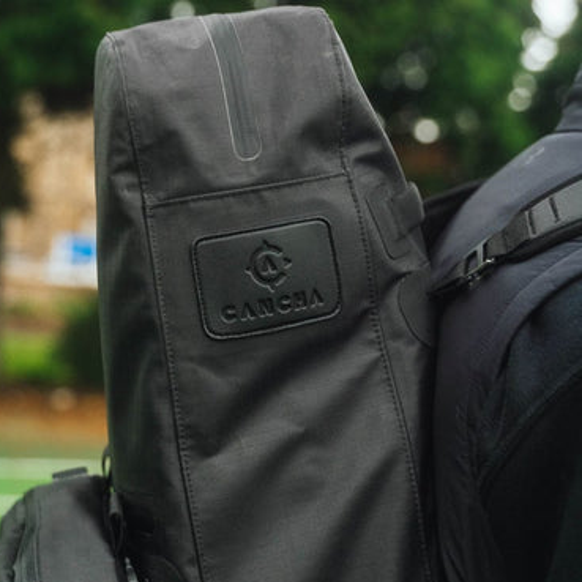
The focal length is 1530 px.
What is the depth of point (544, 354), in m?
0.806
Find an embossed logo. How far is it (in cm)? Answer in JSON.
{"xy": [267, 278], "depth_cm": 86.2}
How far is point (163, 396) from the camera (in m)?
0.862
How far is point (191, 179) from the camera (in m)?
0.857
